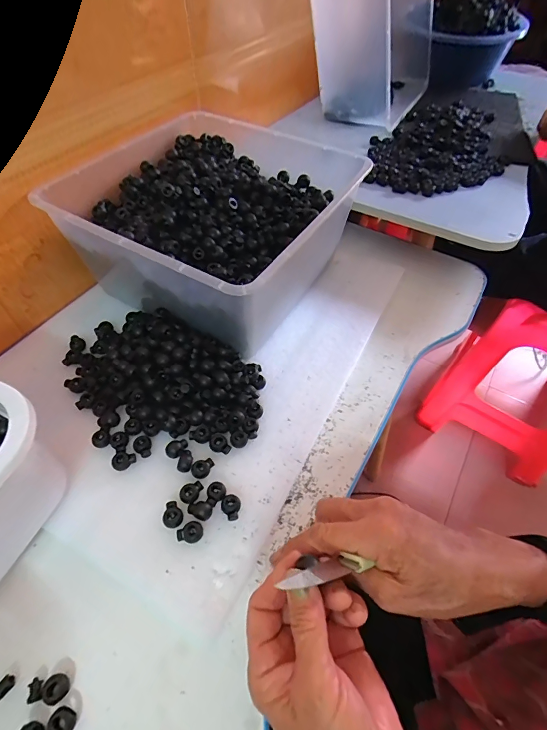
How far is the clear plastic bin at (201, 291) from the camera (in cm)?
50.9
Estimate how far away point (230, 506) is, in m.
0.35
